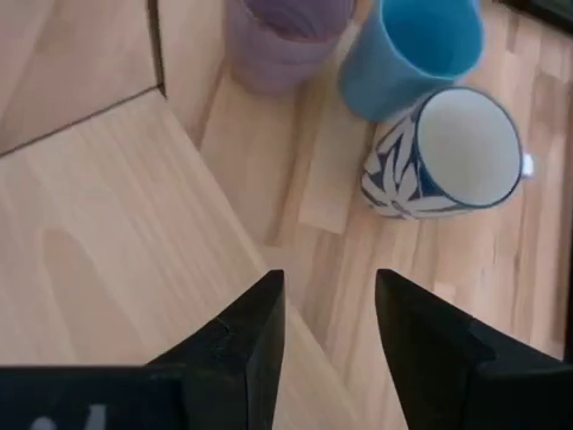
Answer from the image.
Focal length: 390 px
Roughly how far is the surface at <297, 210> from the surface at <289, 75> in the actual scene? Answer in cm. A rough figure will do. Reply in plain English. Somewhere around 11 centimetres.
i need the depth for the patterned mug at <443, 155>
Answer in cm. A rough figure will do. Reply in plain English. Estimated at 26 centimetres.
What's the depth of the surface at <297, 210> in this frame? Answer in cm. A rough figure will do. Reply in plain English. The depth is 33 centimetres.
